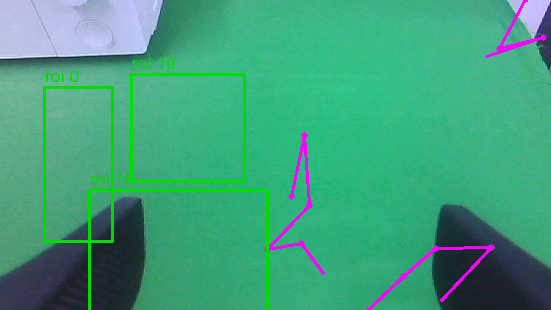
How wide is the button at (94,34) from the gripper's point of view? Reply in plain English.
My estimate is 0.035 metres.
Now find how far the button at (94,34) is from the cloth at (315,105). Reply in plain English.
0.233 metres or so.
